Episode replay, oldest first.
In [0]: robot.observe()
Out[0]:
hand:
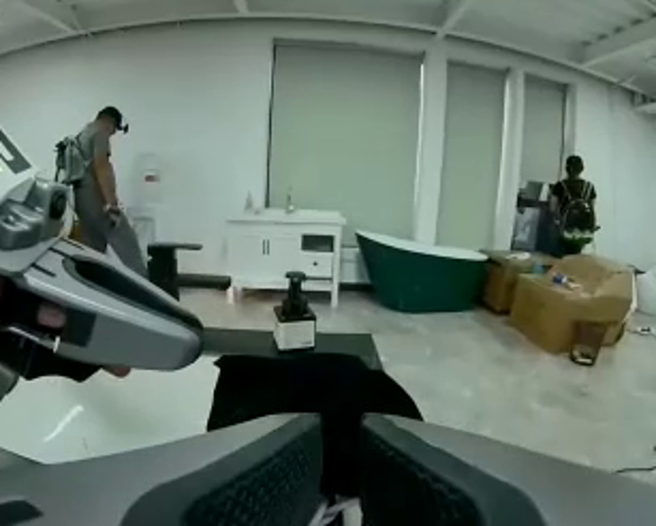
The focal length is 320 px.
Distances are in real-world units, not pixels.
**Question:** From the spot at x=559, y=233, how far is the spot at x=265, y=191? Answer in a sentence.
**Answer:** A straight line from the spot at x=559, y=233 to the spot at x=265, y=191 would be 9.9 ft long.

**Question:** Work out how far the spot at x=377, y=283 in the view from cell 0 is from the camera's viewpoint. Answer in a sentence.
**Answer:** Relative to the camera, the spot at x=377, y=283 in the view from cell 0 sits at a depth of 9.7 ft.

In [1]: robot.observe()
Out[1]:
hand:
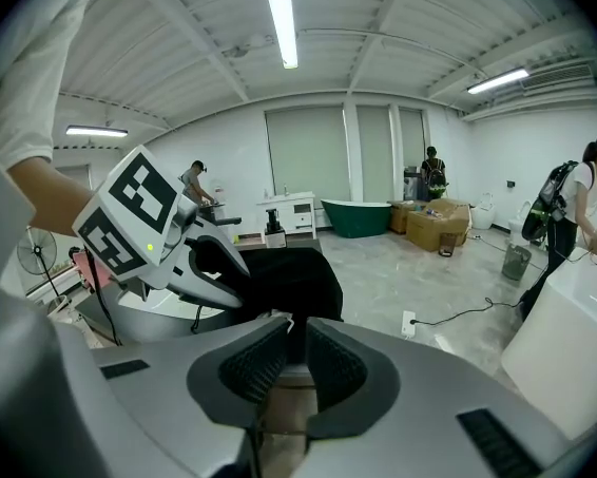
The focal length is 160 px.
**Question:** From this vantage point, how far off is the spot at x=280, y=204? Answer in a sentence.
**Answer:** In this image, the depth of the spot at x=280, y=204 is roughly 8.8 ft.

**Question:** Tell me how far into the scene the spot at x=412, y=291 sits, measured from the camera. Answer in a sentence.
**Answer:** The camera's distance to the spot at x=412, y=291 comes out to 4.2 ft.

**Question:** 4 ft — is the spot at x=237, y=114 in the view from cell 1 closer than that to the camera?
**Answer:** no

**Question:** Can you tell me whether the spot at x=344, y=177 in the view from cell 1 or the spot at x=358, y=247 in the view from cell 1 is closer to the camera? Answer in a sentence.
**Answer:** Comparing how far the spot at x=344, y=177 in the view from cell 1 and the spot at x=358, y=247 in the view from cell 1 are from the camera, the nearer is the spot at x=358, y=247 in the view from cell 1.

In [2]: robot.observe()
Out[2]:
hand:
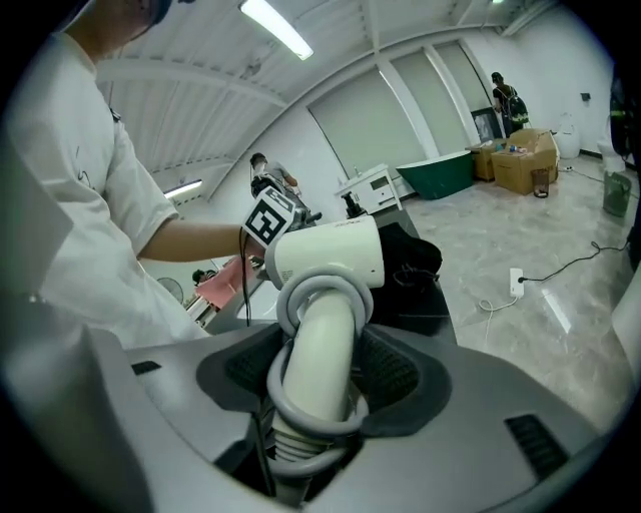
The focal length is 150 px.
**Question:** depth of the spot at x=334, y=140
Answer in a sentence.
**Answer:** The camera sees the spot at x=334, y=140 at a depth of 8.8 ft.

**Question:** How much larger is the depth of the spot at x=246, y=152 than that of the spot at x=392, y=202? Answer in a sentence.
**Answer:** From the camera, the spot at x=246, y=152 is more distant than the spot at x=392, y=202 by 2.7 ft.

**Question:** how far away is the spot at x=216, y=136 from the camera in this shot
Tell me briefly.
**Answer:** The scene depth at the spot at x=216, y=136 is 7.1 ft.

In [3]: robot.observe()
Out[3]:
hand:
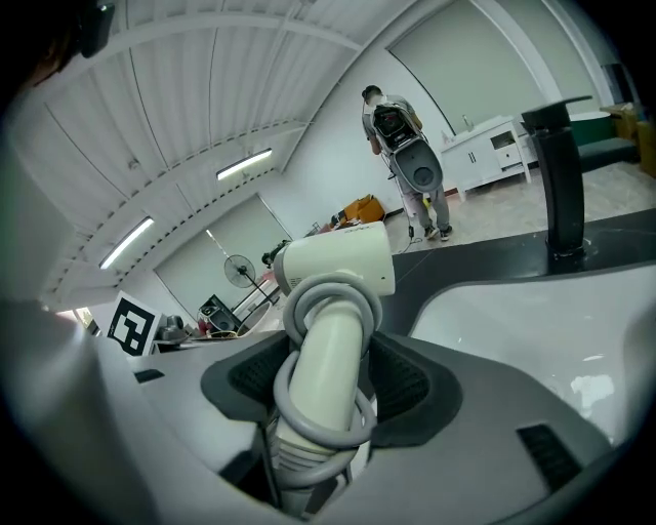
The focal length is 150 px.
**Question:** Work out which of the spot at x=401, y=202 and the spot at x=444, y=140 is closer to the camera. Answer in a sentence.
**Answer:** Looking at the spot at x=401, y=202 and the spot at x=444, y=140, the camera sits closer to the spot at x=444, y=140.

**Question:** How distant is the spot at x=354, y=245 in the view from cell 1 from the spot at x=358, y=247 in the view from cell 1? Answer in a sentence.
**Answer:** The distance separating the spot at x=358, y=247 in the view from cell 1 and the spot at x=354, y=245 in the view from cell 1 is roughly 0.4 ft.

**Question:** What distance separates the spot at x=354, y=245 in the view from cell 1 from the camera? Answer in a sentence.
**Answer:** The distance between the lens and the spot at x=354, y=245 in the view from cell 1 is 8.0 ft.

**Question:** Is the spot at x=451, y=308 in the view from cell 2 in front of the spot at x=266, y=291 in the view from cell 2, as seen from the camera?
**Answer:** no

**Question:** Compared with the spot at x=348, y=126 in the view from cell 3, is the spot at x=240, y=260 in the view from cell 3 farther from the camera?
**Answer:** yes

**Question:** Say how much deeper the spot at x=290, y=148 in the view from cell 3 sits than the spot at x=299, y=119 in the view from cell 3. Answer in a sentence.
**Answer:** The spot at x=290, y=148 in the view from cell 3 is farther from the camera than the spot at x=299, y=119 in the view from cell 3 by 2.7 ft.

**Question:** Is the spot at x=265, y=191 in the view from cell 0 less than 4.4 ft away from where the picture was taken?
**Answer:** no

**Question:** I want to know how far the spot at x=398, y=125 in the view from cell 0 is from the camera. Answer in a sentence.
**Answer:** Looking through the camera, the spot at x=398, y=125 in the view from cell 0 is about 10.5 ft away.

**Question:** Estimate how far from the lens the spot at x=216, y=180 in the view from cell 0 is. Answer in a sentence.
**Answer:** The photo places the spot at x=216, y=180 in the view from cell 0 at a depth of 10.4 ft.

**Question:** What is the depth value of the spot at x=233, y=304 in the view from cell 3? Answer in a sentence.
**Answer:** The camera is separated from the spot at x=233, y=304 in the view from cell 3 by 12.4 ft.

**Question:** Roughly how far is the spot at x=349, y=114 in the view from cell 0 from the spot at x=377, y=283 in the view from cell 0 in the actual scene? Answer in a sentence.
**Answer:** Taking depth into account, the spot at x=349, y=114 in the view from cell 0 and the spot at x=377, y=283 in the view from cell 0 are 5.8 ft apart.

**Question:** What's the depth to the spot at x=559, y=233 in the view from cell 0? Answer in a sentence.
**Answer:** The distance between the lens and the spot at x=559, y=233 in the view from cell 0 is 9.2 ft.

